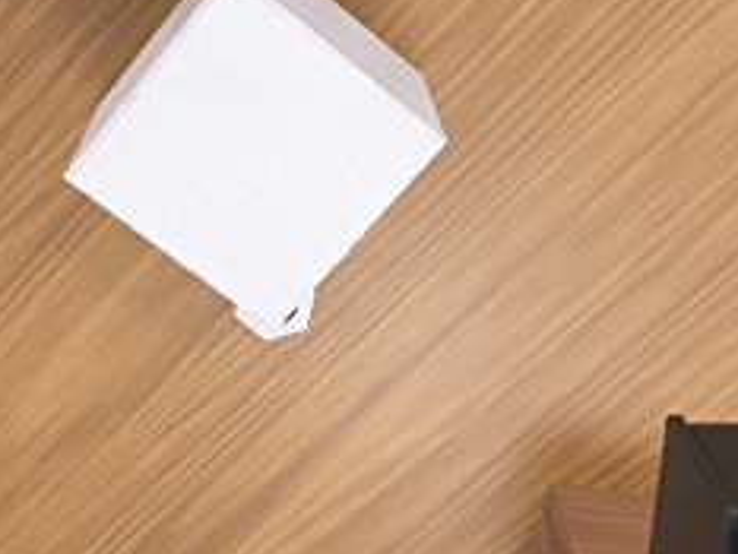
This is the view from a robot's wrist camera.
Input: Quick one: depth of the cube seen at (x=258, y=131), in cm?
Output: approximately 22.2 centimeters
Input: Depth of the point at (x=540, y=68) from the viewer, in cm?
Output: approximately 27.1 centimeters
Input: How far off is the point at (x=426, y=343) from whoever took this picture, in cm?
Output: approximately 29.5 centimeters
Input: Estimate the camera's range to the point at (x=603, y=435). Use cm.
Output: approximately 30.8 centimeters
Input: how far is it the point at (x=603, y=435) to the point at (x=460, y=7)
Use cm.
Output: approximately 10.9 centimeters
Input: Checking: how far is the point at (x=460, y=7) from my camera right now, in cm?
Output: approximately 26.5 centimeters
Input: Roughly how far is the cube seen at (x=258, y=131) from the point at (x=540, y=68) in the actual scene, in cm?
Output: approximately 7.5 centimeters
